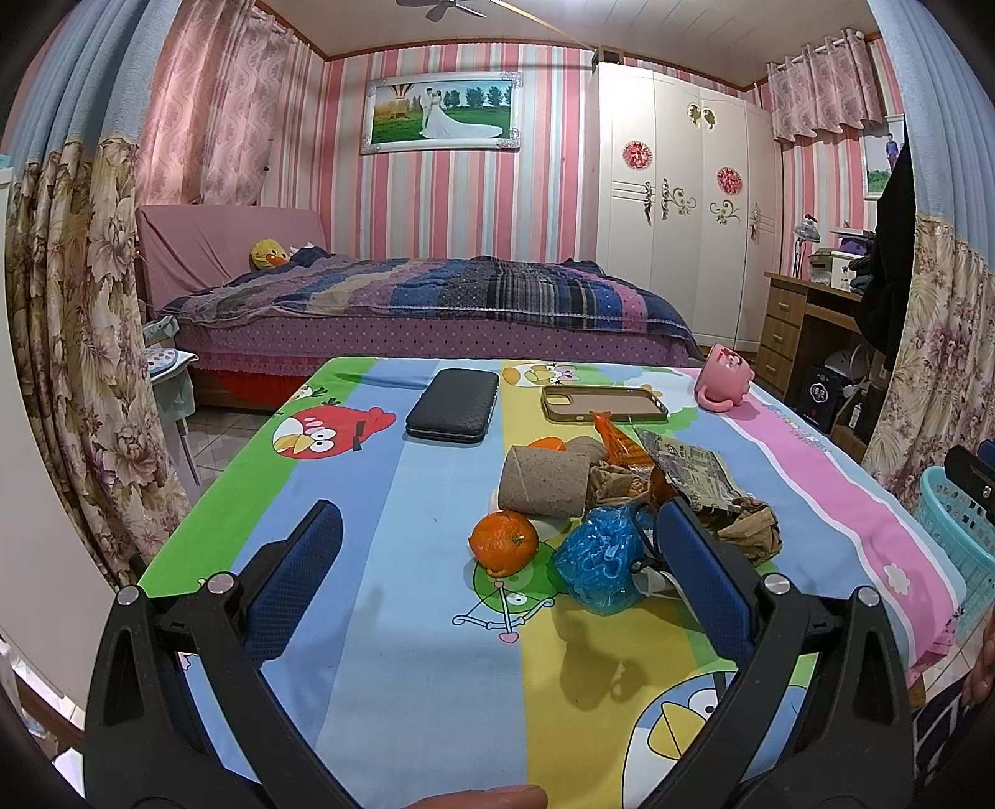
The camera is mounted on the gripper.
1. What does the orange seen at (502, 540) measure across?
3.9 cm
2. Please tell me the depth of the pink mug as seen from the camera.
45.5 cm
